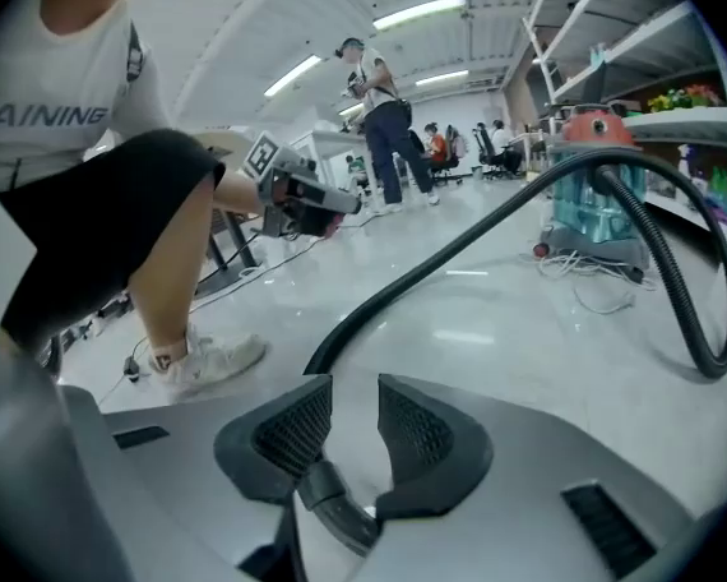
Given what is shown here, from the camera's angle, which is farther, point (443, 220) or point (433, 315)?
point (443, 220)

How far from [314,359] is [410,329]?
197mm

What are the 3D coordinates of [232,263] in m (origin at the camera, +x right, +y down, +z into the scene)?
(-1.119, -0.226, 1.437)

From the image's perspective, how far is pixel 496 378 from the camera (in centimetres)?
25.0

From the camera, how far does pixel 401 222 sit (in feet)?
4.09

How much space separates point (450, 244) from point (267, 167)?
1.483 feet

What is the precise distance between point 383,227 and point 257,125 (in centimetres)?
544.8

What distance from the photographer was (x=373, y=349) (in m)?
0.37

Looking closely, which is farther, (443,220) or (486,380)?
(443,220)

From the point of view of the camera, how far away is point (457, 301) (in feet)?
1.40

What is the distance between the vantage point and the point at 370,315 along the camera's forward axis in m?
0.45

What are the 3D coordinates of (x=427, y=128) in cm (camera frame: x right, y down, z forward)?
(130.9, -312.9, 295.8)

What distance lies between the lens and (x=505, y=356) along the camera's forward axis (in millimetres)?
275

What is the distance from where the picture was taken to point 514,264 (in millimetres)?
497

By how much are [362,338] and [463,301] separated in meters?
0.24

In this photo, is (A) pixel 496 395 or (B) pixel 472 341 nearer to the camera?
(A) pixel 496 395

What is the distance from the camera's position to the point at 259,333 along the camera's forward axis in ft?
1.64

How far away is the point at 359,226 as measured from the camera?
4.620 ft

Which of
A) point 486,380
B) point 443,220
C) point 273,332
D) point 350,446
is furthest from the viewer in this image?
point 443,220

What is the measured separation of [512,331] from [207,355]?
2.051ft

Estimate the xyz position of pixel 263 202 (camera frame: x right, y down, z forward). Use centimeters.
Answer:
(-15.6, -13.8, 26.1)

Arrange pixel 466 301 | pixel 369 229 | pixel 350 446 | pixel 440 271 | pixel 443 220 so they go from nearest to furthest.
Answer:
pixel 350 446
pixel 466 301
pixel 440 271
pixel 443 220
pixel 369 229

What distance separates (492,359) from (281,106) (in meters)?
5.94
